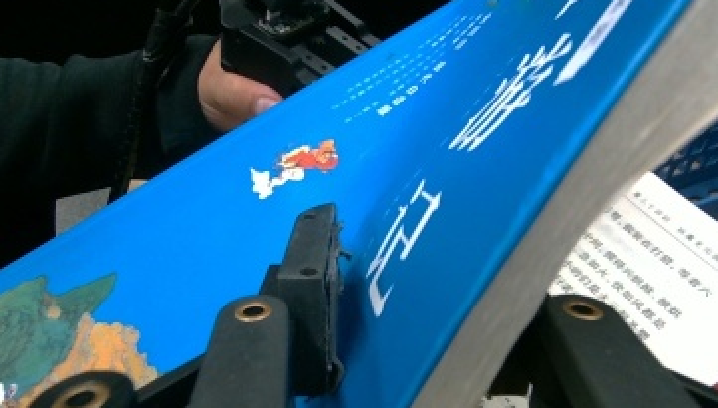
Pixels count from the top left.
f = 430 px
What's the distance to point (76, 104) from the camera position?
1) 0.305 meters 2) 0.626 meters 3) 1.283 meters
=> 1
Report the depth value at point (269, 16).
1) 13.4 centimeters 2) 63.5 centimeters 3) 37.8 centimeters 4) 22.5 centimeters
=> 4
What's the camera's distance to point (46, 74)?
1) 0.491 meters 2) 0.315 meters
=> 2
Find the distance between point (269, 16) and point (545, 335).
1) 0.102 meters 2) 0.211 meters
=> 2
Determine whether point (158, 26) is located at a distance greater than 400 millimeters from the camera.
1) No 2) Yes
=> 1
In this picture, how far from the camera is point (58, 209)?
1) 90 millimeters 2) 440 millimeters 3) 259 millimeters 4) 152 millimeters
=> 2
